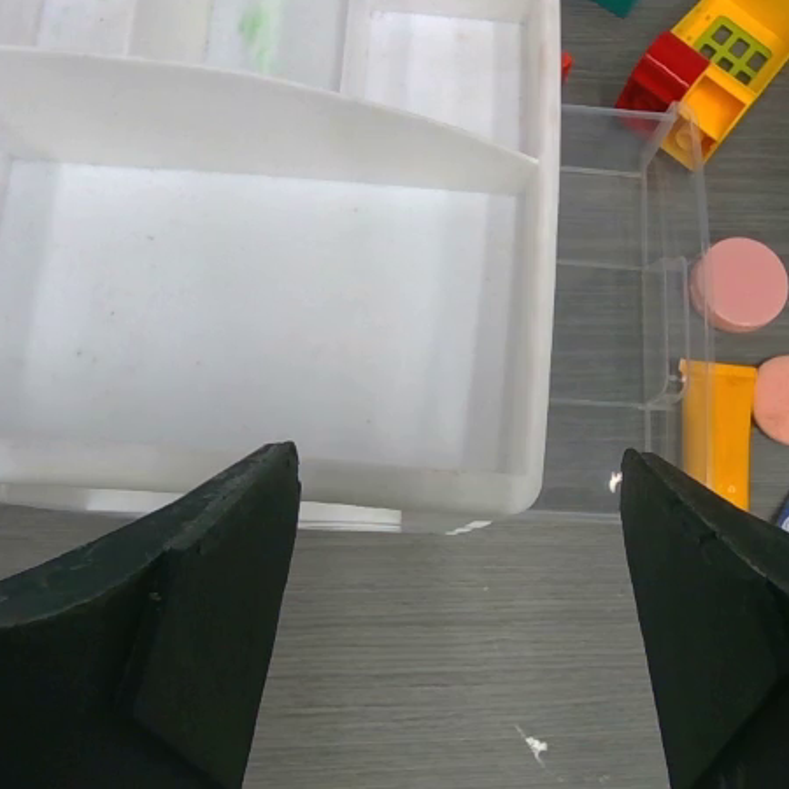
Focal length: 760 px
If someone viewed this photo upside down, would the yellow-and-red toy brick seen at 746,27 look lower than the round pink compact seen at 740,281 to them?
yes
Compared with panning left, does panning the camera right carry less or more chance of the round pink compact blocking the middle of the view?
more
Should the operator aim the camera further left or right to push the round pink compact out of the frame sooner?
left
Where should a text box go to avoid covering the white organizer seen at 162,235, right or left?
right
